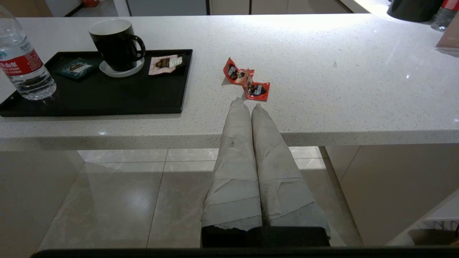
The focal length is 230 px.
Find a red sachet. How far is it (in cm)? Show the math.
Position in the image: (255, 89)
Endpoints: (242, 86), (268, 91)
Size in pixels = √((268 − 242)² + (91 − 86)²) = 26 px
Real size ≈ 5.6 cm
Distance from the camera = focal length × real size ÷ size in pixels = 230 × 5.6 ÷ 26 = 49.5 cm
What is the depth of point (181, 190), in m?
1.358
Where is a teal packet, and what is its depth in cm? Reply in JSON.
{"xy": [79, 68], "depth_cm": 55.2}
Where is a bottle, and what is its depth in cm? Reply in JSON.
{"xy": [24, 69], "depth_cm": 43.8}
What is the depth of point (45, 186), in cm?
118.5
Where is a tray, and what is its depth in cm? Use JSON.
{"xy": [99, 95], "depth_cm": 48.1}
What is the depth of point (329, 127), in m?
0.412
